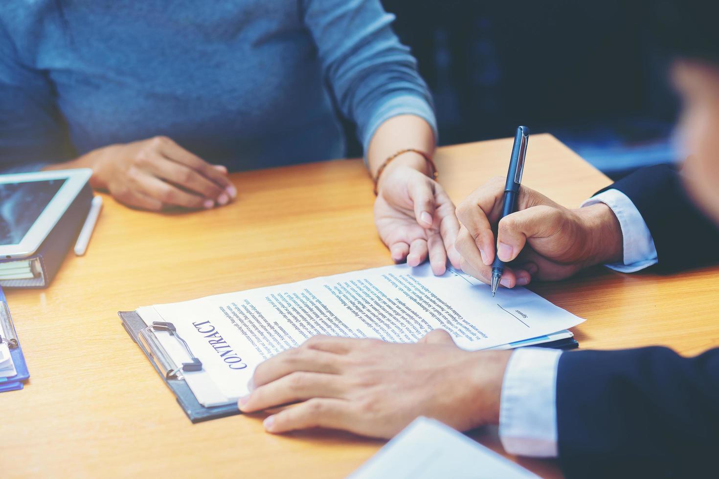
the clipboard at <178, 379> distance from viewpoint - 63.2cm
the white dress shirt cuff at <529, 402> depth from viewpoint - 57.7cm
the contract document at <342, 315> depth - 69.1cm
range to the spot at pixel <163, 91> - 101.2cm
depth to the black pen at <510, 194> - 72.2cm
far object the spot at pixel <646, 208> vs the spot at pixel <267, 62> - the spot at pixel <267, 62>
